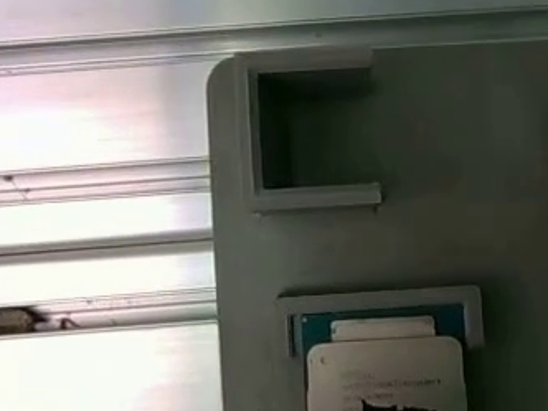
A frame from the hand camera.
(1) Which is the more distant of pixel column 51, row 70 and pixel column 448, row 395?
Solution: pixel column 51, row 70
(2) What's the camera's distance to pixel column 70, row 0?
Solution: about 208 mm
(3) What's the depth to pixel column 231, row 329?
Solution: about 195 mm
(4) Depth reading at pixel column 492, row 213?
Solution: about 188 mm
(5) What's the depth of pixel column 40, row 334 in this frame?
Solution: about 208 mm
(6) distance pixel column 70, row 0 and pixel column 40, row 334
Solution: about 102 mm
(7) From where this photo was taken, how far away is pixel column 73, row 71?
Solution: about 208 mm
